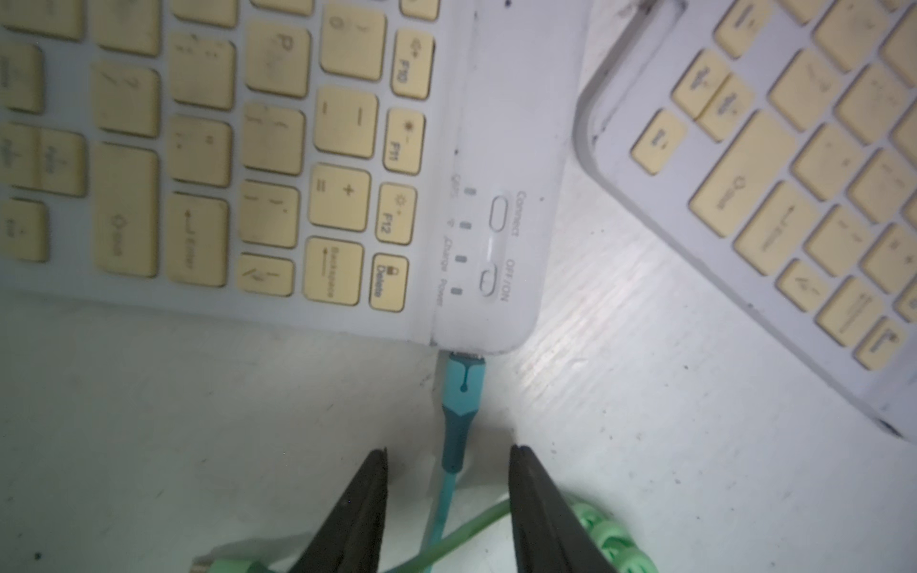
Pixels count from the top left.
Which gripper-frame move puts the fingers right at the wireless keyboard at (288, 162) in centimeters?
Left by 4.0 cm, up by 7.7 cm and forward by 2.0 cm.
